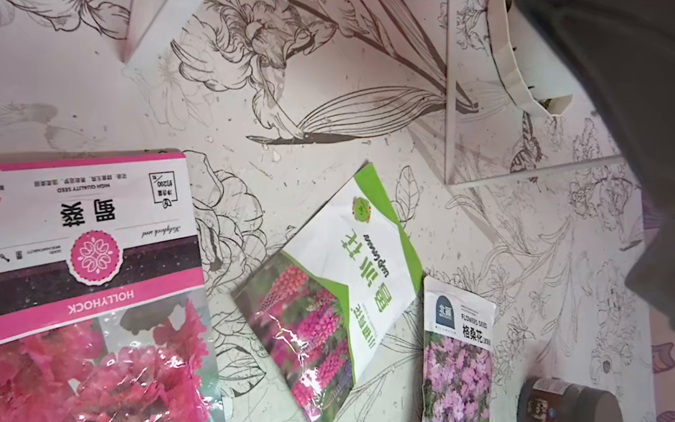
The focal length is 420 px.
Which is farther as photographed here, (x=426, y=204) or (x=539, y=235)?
(x=539, y=235)

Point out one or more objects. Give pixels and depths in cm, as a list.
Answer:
- hollyhock packet [80, 309]: 17.5 cm

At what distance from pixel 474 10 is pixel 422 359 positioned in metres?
0.33

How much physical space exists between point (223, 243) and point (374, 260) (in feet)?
0.40

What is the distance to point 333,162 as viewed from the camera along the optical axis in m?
0.30

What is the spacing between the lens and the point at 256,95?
0.26 metres

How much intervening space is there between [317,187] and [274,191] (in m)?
0.04

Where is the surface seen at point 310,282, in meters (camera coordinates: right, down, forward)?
(-0.020, 0.043, 0.274)

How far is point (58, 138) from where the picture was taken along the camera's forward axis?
179 millimetres

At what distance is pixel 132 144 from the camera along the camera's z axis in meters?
0.20

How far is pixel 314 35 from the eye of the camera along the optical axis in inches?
11.91

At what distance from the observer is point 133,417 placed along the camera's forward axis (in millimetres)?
190

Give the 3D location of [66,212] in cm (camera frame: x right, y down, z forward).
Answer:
(-12.5, 0.1, 17.4)

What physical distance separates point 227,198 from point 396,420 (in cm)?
20.4

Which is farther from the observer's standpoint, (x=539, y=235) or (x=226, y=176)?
(x=539, y=235)

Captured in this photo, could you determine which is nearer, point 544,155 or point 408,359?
point 408,359

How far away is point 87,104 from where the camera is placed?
7.48 inches

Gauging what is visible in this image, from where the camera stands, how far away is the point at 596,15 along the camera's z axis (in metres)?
0.12
